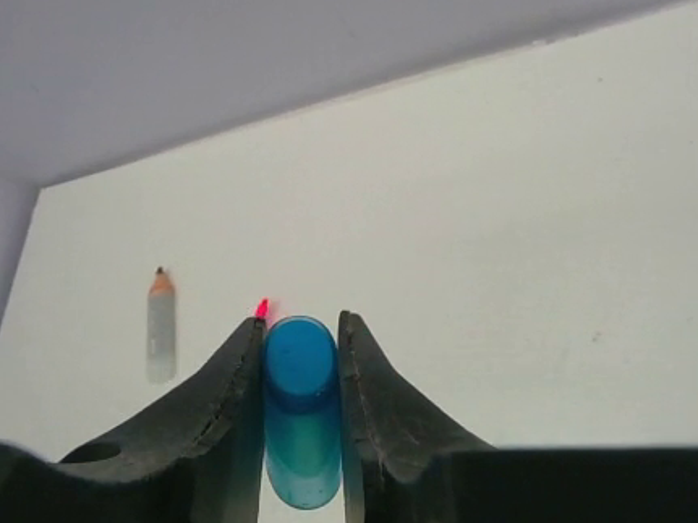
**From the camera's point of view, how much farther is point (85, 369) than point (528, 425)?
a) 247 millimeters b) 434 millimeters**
a) 247 millimeters

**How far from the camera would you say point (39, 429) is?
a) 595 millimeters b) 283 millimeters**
a) 595 millimeters

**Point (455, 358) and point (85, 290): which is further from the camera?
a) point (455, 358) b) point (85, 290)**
b) point (85, 290)

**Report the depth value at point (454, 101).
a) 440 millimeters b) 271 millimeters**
a) 440 millimeters

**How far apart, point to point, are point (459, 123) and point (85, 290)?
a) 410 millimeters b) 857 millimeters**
a) 410 millimeters

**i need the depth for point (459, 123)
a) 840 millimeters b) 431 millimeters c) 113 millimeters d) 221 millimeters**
b) 431 millimeters

